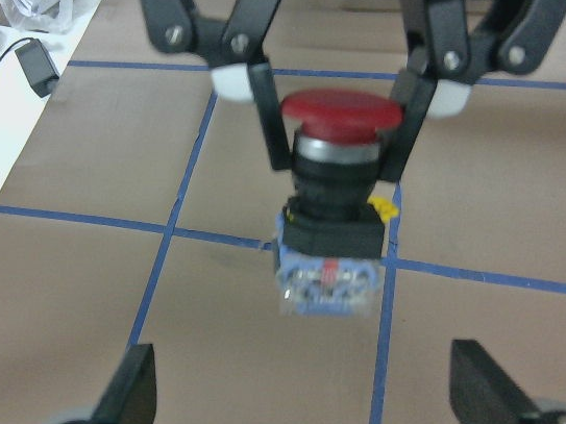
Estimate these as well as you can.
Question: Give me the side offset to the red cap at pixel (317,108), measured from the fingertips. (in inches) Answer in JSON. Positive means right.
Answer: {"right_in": 0.4}

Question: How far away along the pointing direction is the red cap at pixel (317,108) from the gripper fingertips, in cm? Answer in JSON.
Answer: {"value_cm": 5.2}

